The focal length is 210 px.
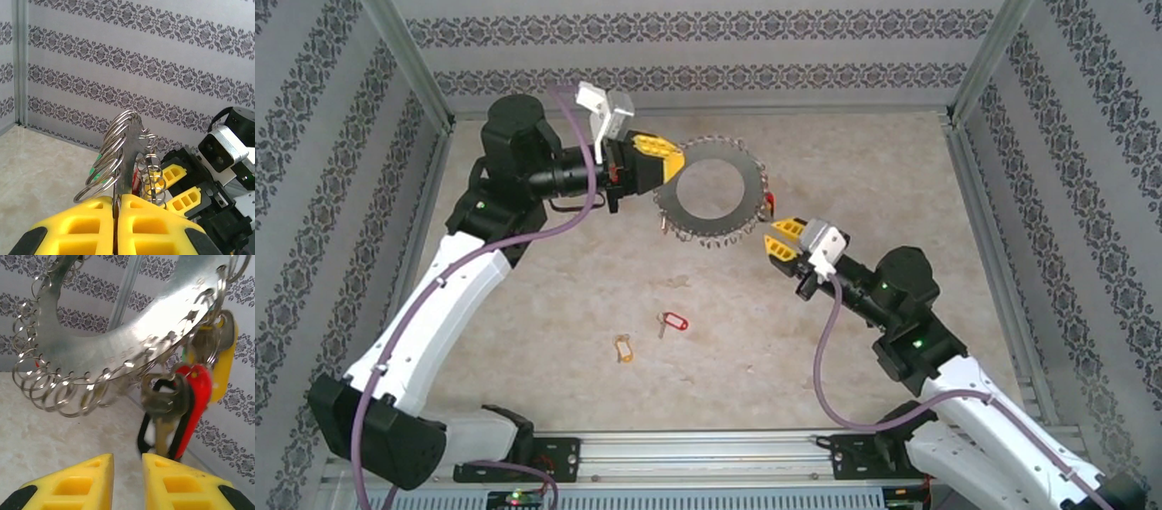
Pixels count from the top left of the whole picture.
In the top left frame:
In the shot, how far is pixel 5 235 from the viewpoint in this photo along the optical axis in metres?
0.449

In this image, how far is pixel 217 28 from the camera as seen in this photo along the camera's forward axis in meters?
0.612

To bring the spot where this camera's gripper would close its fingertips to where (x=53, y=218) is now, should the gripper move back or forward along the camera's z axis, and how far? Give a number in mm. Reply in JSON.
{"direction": "back", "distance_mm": 25}

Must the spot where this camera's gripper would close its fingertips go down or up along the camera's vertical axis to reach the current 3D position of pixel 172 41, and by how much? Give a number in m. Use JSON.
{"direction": "up", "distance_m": 0.297}

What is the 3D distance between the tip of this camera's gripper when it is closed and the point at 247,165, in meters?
0.189

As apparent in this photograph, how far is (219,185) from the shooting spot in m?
0.272

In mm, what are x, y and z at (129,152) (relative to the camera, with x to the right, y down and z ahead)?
(1, 13, 112)

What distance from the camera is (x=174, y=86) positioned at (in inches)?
27.87

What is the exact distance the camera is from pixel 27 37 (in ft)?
2.371

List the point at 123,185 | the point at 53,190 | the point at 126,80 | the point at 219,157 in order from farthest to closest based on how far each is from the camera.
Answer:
the point at 126,80, the point at 53,190, the point at 219,157, the point at 123,185

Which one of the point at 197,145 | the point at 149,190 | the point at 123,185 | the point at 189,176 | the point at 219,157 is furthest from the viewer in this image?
the point at 197,145

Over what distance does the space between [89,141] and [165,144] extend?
31.0cm

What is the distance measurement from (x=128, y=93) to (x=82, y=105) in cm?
19.4

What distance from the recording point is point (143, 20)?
2.086ft

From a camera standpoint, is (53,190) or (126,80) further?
(126,80)

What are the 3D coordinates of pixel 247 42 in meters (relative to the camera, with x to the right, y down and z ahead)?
(0.341, -0.242, 0.614)

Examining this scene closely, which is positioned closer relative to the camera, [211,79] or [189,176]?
[189,176]

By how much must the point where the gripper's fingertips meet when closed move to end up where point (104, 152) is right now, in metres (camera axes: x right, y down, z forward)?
(-0.006, -0.023, 0.006)

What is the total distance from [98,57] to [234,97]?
465 mm

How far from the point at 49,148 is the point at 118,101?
11.96 inches

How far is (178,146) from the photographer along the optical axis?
804 mm

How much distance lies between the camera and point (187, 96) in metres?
0.715

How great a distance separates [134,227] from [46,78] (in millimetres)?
807

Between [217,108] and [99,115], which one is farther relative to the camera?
[99,115]

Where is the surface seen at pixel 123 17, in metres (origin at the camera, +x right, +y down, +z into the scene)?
(-0.011, -0.338, 0.640)

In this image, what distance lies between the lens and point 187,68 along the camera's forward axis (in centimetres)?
67.5

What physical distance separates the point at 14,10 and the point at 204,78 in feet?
2.155
